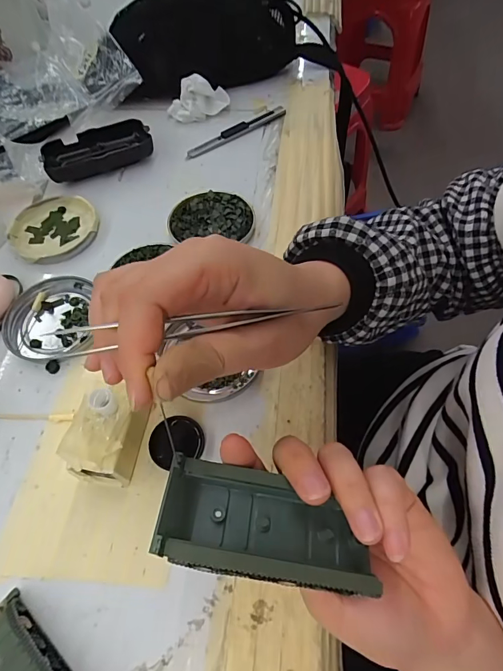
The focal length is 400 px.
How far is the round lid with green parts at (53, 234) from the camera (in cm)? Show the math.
Opposite edges: (9, 230), (98, 229)
True size across the line of sight ≈ 8.5 cm
Size in the image = √((98 - 9)² + (230 - 229)²) = 89 px
Depth = focal length · true size / size in the image = 400 · 8.5 / 89 = 38.2 cm
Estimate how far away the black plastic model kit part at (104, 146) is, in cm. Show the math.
Opposite edges: (43, 167), (152, 137)
True size across the line of sight ≈ 11.9 cm
Size in the image = √((152 - 43)² + (167 - 137)²) = 113 px
Depth = focal length · true size / size in the image = 400 · 11.9 / 113 = 42.1 cm
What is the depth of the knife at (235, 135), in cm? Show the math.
Opposite edges: (186, 155), (285, 109)
True size across the line of sight ≈ 12.2 cm
Size in the image = √((285 - 186)² + (155 - 109)²) = 109 px
Depth = focal length · true size / size in the image = 400 · 12.2 / 109 = 44.8 cm
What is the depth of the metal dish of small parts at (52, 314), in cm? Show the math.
Opposite edges: (1, 336), (91, 336)
True size across the line of sight ≈ 7.3 cm
Size in the image = 91 - 1 = 90 px
Depth = focal length · true size / size in the image = 400 · 7.3 / 90 = 32.4 cm
